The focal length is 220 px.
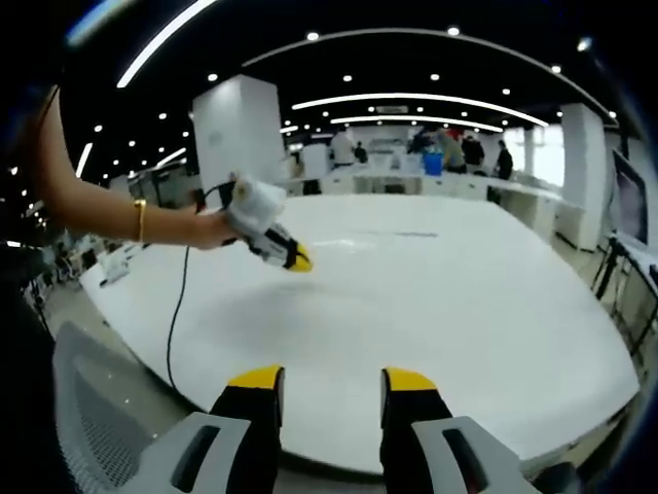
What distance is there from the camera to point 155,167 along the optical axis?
3.199m

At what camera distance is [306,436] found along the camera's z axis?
16.4 cm

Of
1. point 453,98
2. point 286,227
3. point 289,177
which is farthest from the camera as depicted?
point 453,98

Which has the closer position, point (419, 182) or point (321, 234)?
point (321, 234)

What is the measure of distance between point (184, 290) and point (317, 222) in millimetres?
502

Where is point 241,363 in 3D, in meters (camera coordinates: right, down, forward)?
(-0.118, 0.135, 0.252)

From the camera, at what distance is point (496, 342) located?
22.7 cm

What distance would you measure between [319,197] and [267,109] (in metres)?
2.150

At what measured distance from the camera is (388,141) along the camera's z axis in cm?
458.0

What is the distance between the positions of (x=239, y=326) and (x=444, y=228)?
0.636 meters

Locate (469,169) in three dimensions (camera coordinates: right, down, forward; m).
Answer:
(2.337, -1.560, 2.856)

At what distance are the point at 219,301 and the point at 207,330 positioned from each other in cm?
8.7

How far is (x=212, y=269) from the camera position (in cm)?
51.8

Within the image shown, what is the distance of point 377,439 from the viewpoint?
15.4 cm

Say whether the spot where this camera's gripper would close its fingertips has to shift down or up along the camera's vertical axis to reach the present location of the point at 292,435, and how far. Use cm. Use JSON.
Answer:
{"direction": "down", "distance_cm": 11.7}

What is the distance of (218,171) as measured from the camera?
227.5 centimetres

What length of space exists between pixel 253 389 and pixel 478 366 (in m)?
0.264

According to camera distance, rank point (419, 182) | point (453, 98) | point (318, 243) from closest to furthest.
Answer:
point (318, 243)
point (419, 182)
point (453, 98)

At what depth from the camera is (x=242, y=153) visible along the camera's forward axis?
2.177m

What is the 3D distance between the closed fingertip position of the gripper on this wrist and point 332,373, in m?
0.133

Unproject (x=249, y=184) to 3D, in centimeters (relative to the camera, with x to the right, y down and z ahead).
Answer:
(-10.1, -9.8, 25.0)

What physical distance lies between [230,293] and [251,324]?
11.9cm

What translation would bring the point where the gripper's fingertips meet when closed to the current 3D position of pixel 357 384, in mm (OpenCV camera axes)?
(20, 82, 90)

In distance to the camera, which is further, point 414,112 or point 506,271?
point 414,112

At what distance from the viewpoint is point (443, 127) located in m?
4.187

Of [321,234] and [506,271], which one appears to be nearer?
[506,271]

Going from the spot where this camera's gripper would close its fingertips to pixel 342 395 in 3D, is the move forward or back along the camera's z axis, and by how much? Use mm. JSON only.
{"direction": "forward", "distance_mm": 79}
